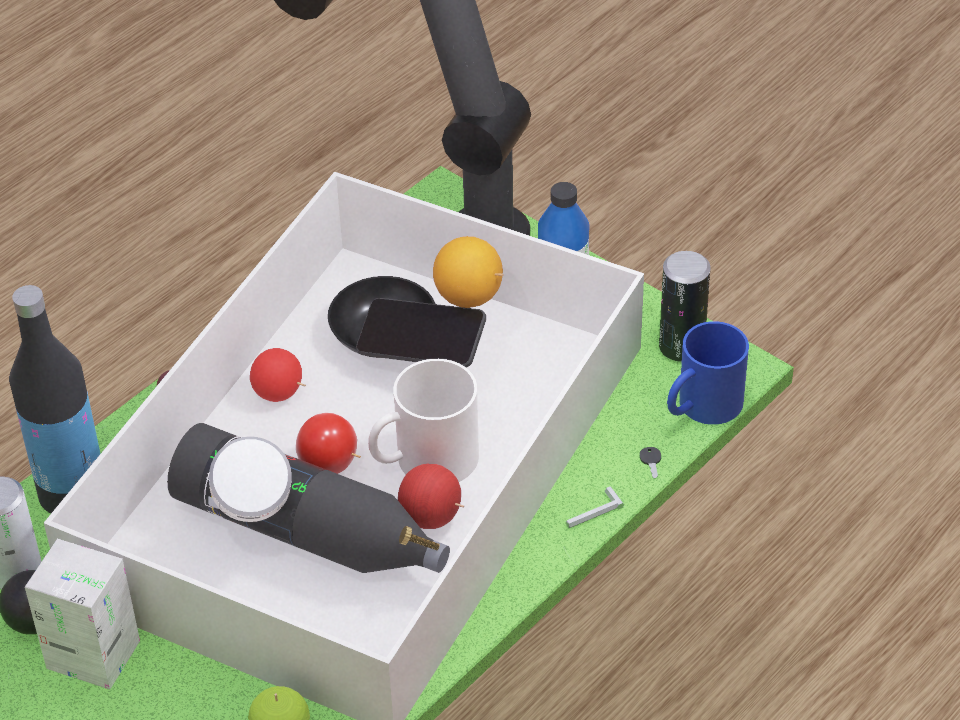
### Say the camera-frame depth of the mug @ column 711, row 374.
246 cm

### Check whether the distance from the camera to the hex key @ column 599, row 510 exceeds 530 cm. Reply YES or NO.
NO

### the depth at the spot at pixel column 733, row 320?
353 cm

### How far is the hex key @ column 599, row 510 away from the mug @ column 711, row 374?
20 cm

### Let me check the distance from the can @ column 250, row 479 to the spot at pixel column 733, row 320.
139 cm

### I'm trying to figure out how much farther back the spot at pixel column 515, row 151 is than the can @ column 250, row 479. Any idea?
152 cm

